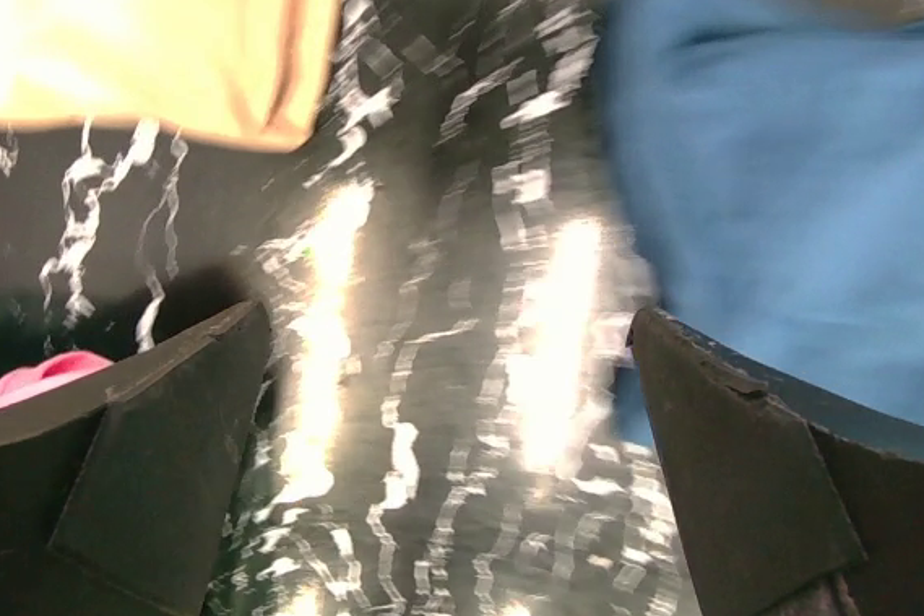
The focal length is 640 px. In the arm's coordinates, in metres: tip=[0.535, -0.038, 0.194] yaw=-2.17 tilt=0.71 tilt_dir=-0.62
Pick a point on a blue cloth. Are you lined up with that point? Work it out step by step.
Blue cloth: pixel (791, 142)
Going straight down, the gripper lands at: (448, 221)
Gap right in the picture ≈ 0.142 m
Gap up in the picture ≈ 0.042 m
Picture right, in the arm's axes = (cos(yaw), sin(yaw)) = (cos(-2.17), sin(-2.17)) = (-0.564, -0.826)
Picture up, in the arm's axes = (-sin(yaw), cos(yaw)) = (0.826, -0.564)
Move = gap right * picture right + gap up * picture up = 0.142 * (-0.564, -0.826) + 0.042 * (0.826, -0.564) = (-0.045, -0.141) m
New position = tip + move = (0.535, -0.038) + (-0.045, -0.141) = (0.490, -0.179) m
Length of the move = sqrt((-0.045)^2 + (-0.141)^2) = 0.148 m
Lined up (within 0.02 m)? 0.148 >= 0.02, so no
